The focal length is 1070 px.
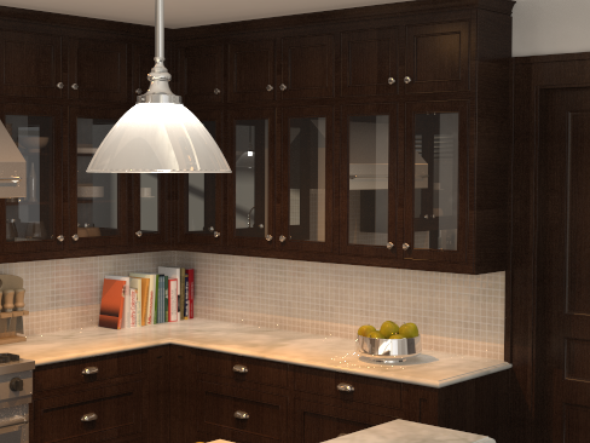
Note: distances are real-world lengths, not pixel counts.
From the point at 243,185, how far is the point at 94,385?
1302 mm

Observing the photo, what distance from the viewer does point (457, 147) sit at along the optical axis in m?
4.83

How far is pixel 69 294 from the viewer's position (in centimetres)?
591

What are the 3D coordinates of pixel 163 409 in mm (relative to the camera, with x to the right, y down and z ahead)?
(-695, 994, 5656)

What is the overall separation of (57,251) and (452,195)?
205 centimetres

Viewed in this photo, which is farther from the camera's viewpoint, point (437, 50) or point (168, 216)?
point (168, 216)

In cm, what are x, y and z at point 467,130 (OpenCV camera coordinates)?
(77, -41, 480)

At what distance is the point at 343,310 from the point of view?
18.6 ft

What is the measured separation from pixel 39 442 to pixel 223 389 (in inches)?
37.2

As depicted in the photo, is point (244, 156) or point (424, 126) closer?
point (424, 126)

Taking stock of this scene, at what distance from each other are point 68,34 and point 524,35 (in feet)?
7.52

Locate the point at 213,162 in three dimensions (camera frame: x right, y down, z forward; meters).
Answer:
(-0.17, -0.12, 2.26)

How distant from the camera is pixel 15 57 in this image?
5.25m

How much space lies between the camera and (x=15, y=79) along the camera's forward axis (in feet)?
17.2

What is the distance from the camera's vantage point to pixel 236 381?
5.37m

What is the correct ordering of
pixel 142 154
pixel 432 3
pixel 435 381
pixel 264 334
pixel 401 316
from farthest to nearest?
pixel 264 334 → pixel 401 316 → pixel 432 3 → pixel 435 381 → pixel 142 154

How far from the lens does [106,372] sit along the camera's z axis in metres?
5.37

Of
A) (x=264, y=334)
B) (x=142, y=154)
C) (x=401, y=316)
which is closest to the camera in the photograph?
(x=142, y=154)

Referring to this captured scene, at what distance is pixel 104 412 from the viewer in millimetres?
5375

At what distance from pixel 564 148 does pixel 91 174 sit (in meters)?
2.42

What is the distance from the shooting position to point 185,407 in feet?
18.4

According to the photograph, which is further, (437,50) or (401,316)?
(401,316)

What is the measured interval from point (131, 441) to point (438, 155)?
7.08 ft
